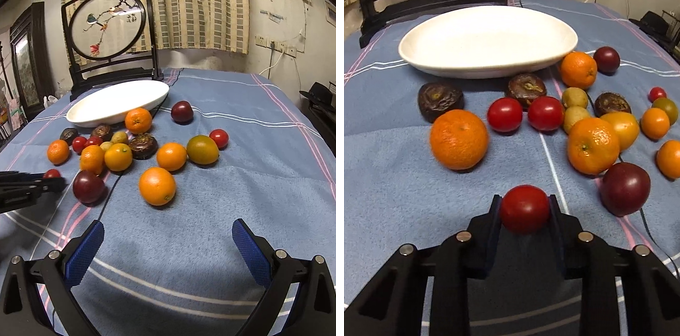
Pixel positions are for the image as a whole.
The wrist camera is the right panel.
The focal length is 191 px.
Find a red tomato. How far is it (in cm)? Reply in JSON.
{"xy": [525, 209], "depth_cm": 9.9}
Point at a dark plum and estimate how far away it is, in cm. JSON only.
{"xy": [626, 194], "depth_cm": 11.2}
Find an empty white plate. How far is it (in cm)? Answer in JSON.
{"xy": [488, 40], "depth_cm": 24.9}
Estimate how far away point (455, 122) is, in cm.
12.2
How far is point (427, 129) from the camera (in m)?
0.155
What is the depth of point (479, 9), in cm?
28.3
